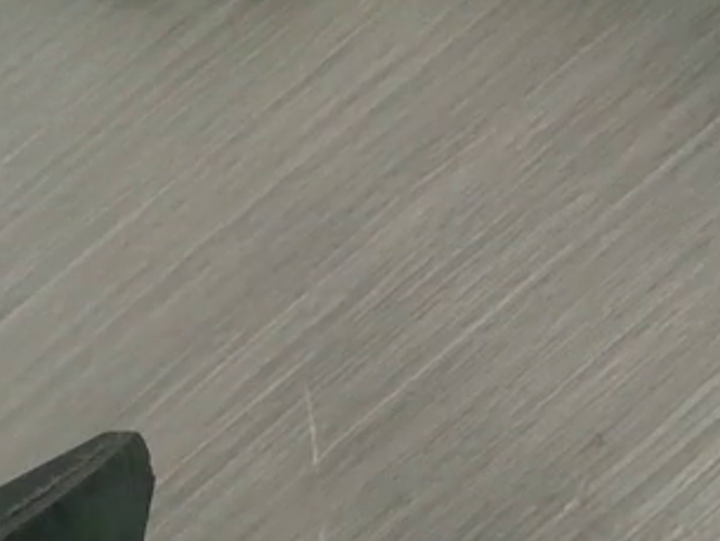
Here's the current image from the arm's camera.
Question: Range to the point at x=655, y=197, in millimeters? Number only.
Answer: 369

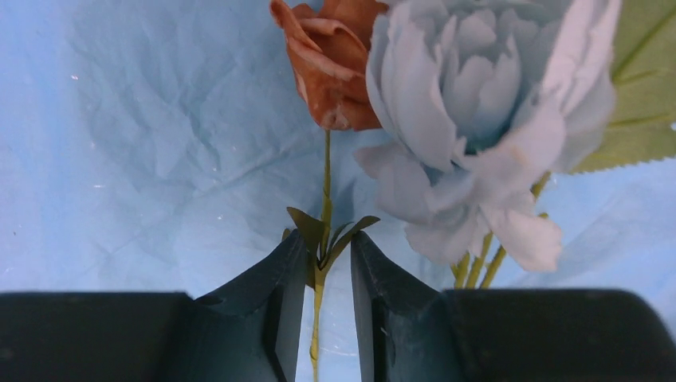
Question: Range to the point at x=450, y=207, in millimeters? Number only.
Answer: 76

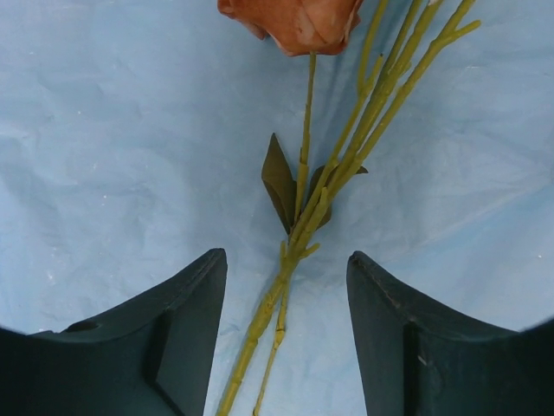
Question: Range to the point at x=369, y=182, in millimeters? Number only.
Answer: 158

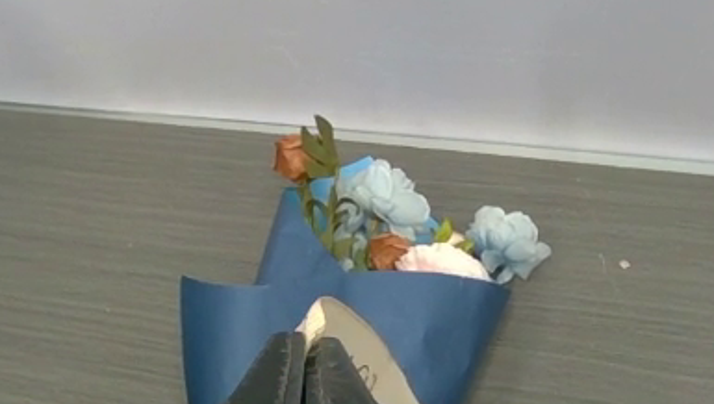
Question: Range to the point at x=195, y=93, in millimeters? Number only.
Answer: 832

